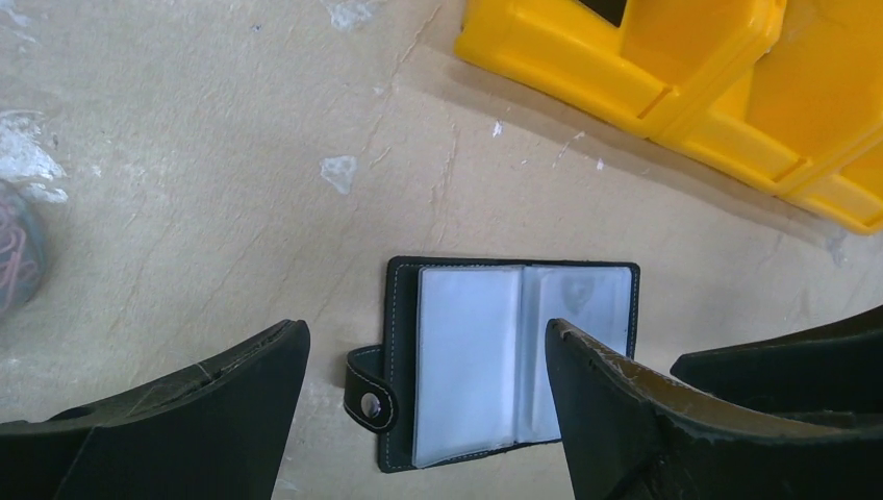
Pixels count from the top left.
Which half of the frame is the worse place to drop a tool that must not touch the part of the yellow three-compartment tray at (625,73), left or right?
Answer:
right
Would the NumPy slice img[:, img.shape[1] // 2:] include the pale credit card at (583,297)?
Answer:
yes
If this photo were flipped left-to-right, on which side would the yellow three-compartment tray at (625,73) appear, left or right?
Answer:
left
